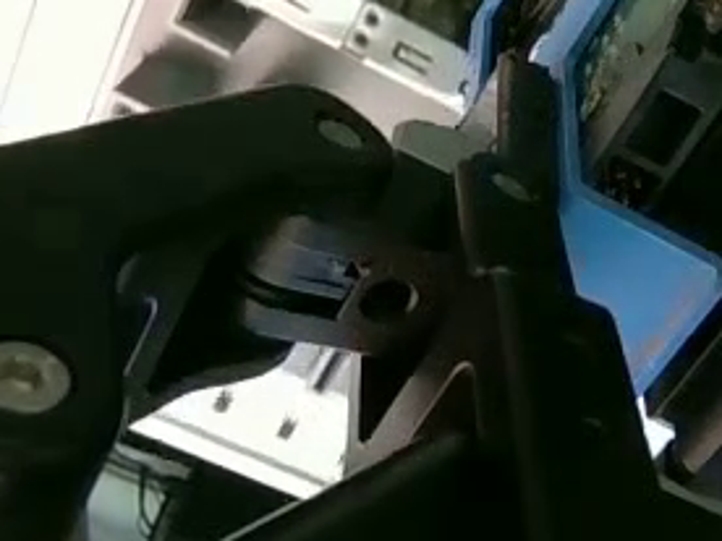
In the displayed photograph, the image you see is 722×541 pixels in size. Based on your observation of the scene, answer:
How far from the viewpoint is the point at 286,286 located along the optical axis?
10.9 centimetres

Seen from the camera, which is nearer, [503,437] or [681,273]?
[503,437]

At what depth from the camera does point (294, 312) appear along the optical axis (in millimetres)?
111

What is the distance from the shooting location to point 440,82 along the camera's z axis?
306 millimetres

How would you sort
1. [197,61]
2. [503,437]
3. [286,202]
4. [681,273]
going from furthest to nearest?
[197,61]
[681,273]
[286,202]
[503,437]

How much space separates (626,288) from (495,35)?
10.7 centimetres

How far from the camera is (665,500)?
0.259 ft

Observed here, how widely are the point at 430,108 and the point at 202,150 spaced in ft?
1.308

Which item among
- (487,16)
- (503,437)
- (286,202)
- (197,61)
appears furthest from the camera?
(197,61)

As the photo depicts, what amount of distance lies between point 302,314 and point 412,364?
1.3 cm

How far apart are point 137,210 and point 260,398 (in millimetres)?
529

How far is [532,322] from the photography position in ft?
0.302

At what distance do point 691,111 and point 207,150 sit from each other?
6.4 cm

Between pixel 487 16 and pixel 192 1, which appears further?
pixel 192 1

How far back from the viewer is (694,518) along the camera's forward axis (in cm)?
8.6

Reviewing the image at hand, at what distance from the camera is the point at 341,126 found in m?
0.115

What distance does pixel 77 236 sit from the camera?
3.38 inches

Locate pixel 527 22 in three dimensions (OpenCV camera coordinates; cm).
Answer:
(3.3, -4.9, 20.1)

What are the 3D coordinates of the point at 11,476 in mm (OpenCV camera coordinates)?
(-21, 13, 69)

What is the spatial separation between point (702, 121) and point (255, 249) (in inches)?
2.42

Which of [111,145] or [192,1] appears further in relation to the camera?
[192,1]

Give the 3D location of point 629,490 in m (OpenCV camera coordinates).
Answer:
(0.021, 0.017, 0.078)

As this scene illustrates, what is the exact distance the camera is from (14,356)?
75mm
